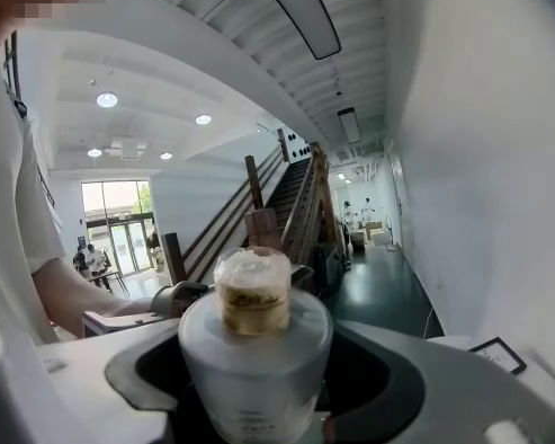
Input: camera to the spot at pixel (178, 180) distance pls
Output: Relative to the camera, the spot at pixel (178, 180) sits at a depth of 2.10 metres.
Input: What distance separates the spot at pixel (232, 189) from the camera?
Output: The camera sees the spot at pixel (232, 189) at a depth of 3.06 metres.
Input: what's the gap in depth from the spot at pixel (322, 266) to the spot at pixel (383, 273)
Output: Subtracting the depth of the spot at pixel (322, 266) from that of the spot at pixel (383, 273) gives 0.44 metres.
